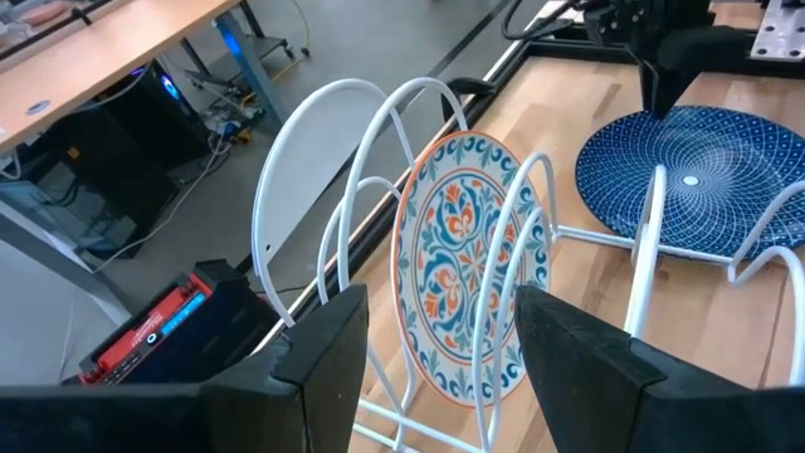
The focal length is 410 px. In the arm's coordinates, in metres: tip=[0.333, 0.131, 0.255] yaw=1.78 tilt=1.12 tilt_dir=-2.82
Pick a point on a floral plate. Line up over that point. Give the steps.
Floral plate: at (459, 181)
Spot straight below the gripper: below the image
Error right in the image ≈ 0.005 m
Error up in the image ≈ 0.166 m
Image right, in the arm's axes = (cos(yaw), sin(yaw)) = (cos(1.78), sin(1.78)) = (-0.208, 0.978)
Image up, in the arm's axes = (-sin(yaw), cos(yaw)) = (-0.978, -0.208)
Move = error right · image right + error up · image up = 0.005 · (-0.208, 0.978) + 0.166 · (-0.978, -0.208) = (-0.163, -0.030) m
New position = tip + move = (0.333, 0.131) + (-0.163, -0.030) = (0.170, 0.101) m
Length of the move = √((-0.163)² + (-0.030)²) = 0.166 m
Lined up to begin with (within 0.02 m)? 0.166 ≥ 0.02, so no
